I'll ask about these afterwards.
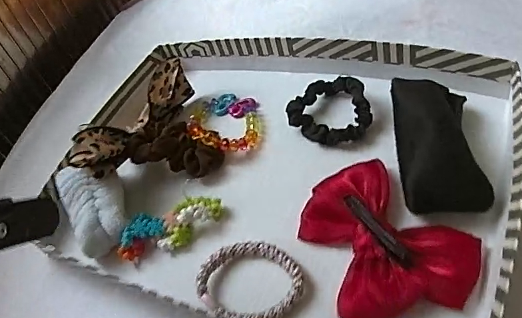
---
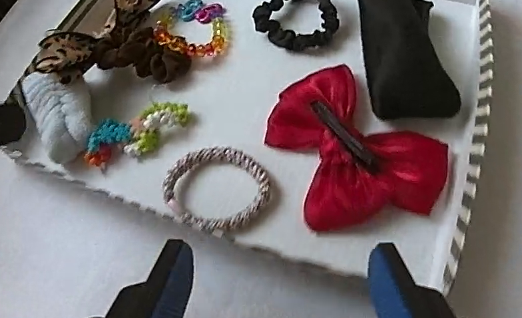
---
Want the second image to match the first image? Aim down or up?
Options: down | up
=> up
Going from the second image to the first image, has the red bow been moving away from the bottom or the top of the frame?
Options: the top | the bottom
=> the top
